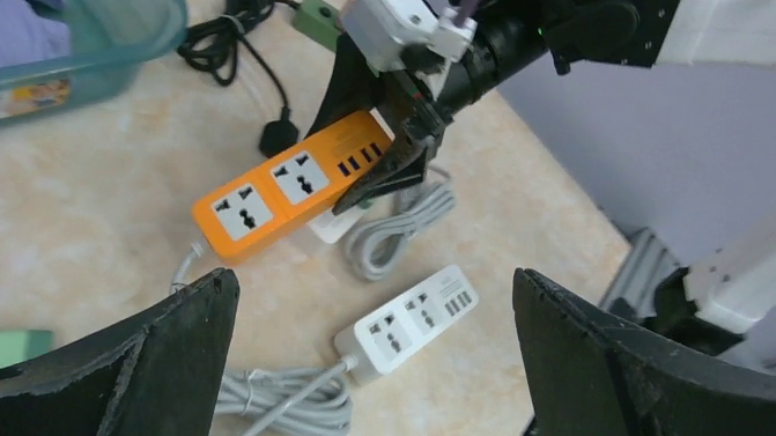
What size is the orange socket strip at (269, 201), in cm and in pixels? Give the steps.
True size ≈ 15.6 cm
Endpoints: (206, 238), (386, 135)
Size in the image = √((386 - 206)² + (238 - 135)²) = 207 px
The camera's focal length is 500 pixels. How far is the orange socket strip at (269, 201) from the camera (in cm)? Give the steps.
Depth = focal length × true size / size in the image = 500 × 15.6 / 207 = 37.7 cm
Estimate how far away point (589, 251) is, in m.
0.711
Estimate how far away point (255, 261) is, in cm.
43.2
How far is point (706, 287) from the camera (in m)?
0.485
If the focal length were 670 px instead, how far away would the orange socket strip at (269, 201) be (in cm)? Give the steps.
Depth = focal length × true size / size in the image = 670 × 15.6 / 207 = 50.5 cm
